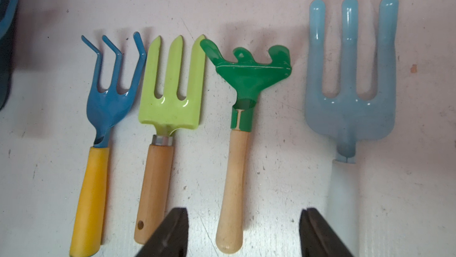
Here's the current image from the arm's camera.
The pale blue hand fork at pixel [350, 118] lies at roughly 163 mm from the camera.
The gripper-frame vertical offset from the gripper line to the pale blue hand fork at pixel [350, 118] comes out to 4 mm up.
Aligning the TCP with the pale blue hand fork at pixel [350, 118] requires a shift to the right.
